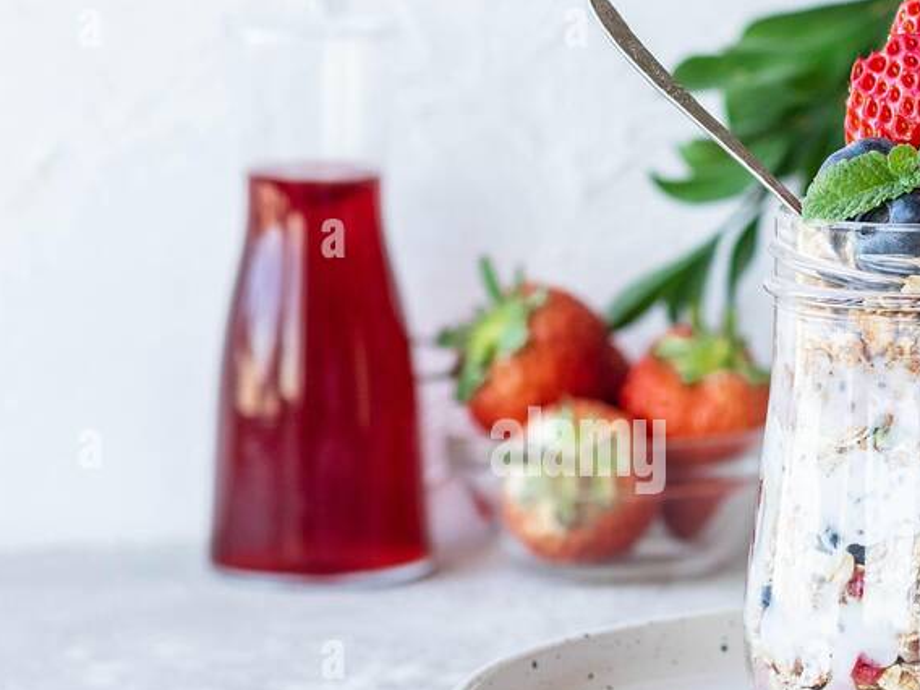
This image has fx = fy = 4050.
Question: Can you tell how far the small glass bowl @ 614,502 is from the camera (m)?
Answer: The depth is 1.115 meters.

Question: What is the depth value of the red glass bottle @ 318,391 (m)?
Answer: 1.118 meters or so.

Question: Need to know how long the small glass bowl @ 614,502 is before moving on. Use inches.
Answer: I'd put the small glass bowl @ 614,502 at 3.3 inches.

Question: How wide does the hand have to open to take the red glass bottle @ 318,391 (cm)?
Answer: 5.4 centimeters wide.

